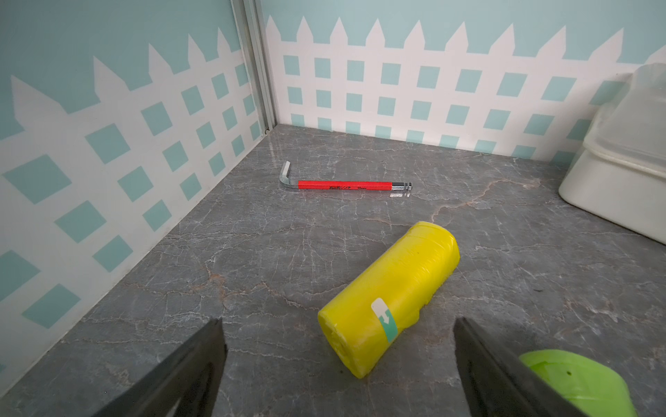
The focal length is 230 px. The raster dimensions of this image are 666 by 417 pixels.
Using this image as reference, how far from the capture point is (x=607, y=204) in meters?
0.266

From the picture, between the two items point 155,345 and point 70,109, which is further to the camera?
point 70,109

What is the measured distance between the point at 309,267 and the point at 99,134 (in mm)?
246

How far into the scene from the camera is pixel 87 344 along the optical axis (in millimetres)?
188

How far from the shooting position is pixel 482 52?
33.8cm

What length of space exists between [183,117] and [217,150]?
0.076m

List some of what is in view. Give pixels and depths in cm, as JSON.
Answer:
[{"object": "desk", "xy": [253, 253], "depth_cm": 24.8}]

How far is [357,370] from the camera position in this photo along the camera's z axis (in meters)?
0.152

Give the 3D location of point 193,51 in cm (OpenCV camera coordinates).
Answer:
(-19.4, -19.3, 31.7)

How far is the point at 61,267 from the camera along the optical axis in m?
0.226

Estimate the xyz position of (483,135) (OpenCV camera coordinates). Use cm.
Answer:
(25.3, -10.9, 40.1)

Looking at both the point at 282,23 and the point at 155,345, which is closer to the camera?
the point at 155,345

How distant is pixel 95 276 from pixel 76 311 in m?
0.034

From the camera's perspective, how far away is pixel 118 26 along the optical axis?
23.4 centimetres

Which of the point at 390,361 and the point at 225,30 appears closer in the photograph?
the point at 390,361

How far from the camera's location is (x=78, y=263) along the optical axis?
0.237m

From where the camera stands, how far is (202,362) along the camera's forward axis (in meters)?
0.080

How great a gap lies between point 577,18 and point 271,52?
0.445 meters
